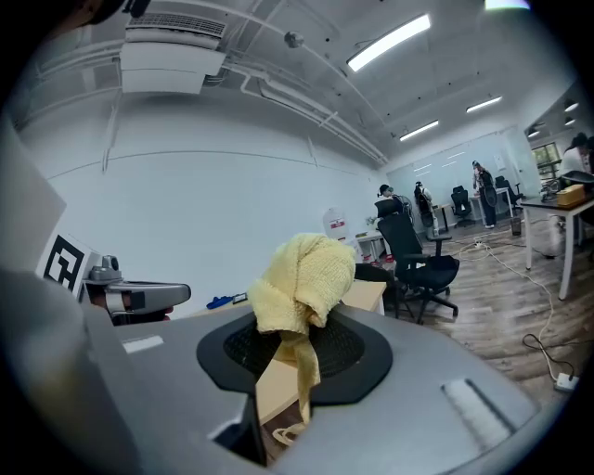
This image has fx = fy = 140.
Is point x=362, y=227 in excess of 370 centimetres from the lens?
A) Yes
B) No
B
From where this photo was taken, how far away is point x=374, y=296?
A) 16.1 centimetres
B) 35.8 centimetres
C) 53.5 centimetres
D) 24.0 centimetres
C
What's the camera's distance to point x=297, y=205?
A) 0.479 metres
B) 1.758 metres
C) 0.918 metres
B
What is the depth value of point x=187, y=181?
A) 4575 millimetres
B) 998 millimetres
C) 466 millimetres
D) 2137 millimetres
B
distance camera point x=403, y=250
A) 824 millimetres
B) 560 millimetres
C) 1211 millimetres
C
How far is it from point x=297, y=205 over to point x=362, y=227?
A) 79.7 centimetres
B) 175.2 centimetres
B
